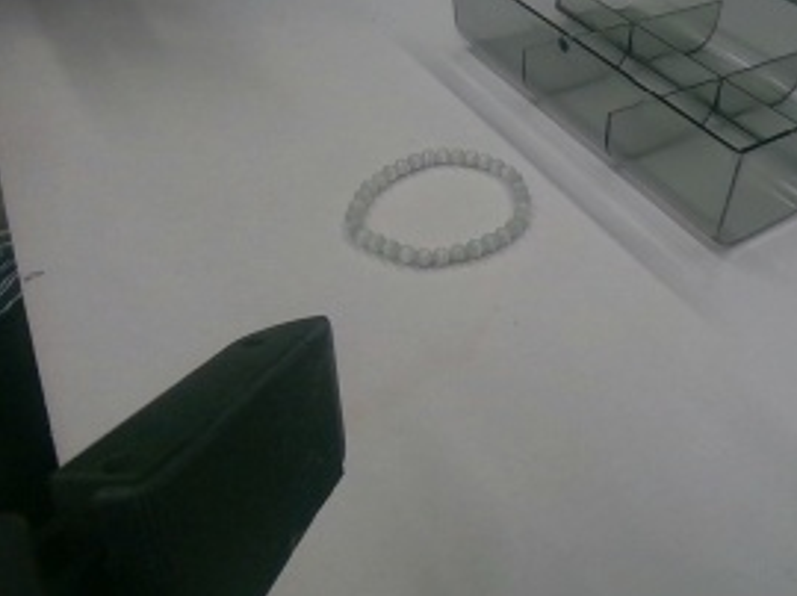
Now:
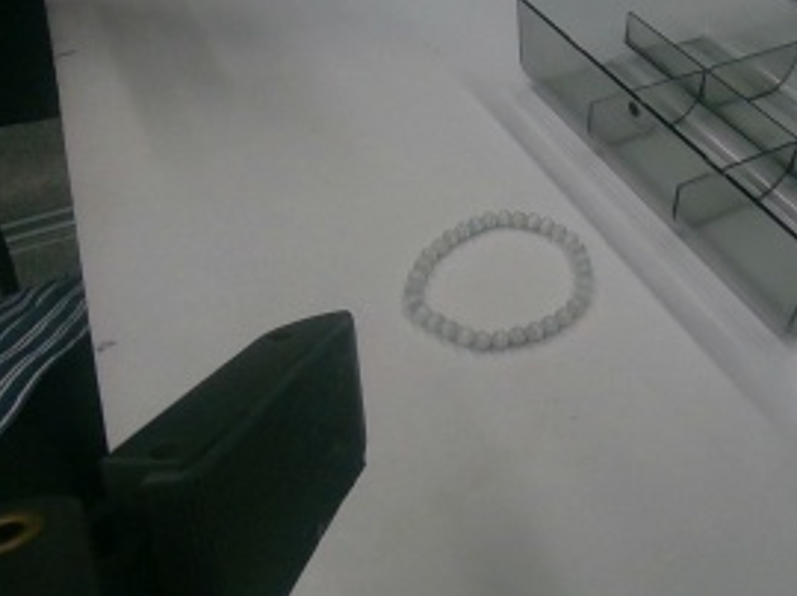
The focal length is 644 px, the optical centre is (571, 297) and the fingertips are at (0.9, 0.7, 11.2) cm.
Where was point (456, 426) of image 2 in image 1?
[399, 331]
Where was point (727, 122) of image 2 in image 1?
[659, 73]
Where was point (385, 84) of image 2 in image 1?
[322, 46]
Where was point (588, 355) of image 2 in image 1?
[528, 268]
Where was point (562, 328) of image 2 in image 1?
[501, 247]
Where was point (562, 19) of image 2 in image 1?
out of view
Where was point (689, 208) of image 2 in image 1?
[622, 140]
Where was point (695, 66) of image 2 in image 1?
[623, 20]
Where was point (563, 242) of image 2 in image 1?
[501, 175]
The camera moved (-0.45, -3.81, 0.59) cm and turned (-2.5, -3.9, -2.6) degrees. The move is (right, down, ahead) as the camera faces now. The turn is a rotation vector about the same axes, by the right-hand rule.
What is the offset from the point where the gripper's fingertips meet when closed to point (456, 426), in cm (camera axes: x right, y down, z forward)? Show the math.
In image 1: (399, 331)
Lens distortion: small
Corrected for the turn = (399, 331) rotated by (2.5, 3.9, 2.6) degrees = (445, 296)
Shift in y = 296 - 426 = -130 px
Pixels from centre = 296 - 297 = -1 px
Depth = (focal length · move down - pixels from centre · move ahead) / shift = (644 · (-3.81) - (-1) · 0.59) / (-130) = (-2453.64 - (-0.59)) / (-130) = -2453.05 / (-130) = 18.9 cm
Right of the camera = (x - centre x) · depth / focal length = (456 - 571) · 18.9 / 644 = -3.4 cm
Down from the camera = (y - centre y) · depth / focal length = (426 - 297) · 18.9 / 644 = 3.8 cm
Offset = (right, down, depth) - fingertips = (-3.4, 3.8, 18.9) - (0.9, 0.7, 11.2) = (-4.3, 3.1, 7.7) cm
Would the fingertips close on that exact spot? no
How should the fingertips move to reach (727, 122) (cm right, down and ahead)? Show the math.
In image 1: (659, 73)
Lens distortion: small
Corrected for the turn = (659, 73) rotated by (2.5, 3.9, 2.6) degrees = (717, 43)
Shift in y = 43 - 122 = -79 px
Pixels from centre = 43 - 297 = -254 px
Depth = (focal length · move down - pixels from centre · move ahead) / shift = (644 · (-3.81) - (-254) · 0.59) / (-79) = (-2453.64 - (-149.86)) / (-79) = -2303.78 / (-79) = 29.2 cm
Right of the camera = (x - centre x) · depth / focal length = (727 - 571) · 29.2 / 644 = 7.1 cm
Down from the camera = (y - centre y) · depth / focal length = (122 - 297) · 29.2 / 644 = -7.9 cm
Offset = (right, down, depth) - fingertips = (7.1, -7.9, 29.2) - (0.9, 0.7, 11.2) = (6.2, -8.6, 18.0) cm
Would the fingertips close on that exact spot? no
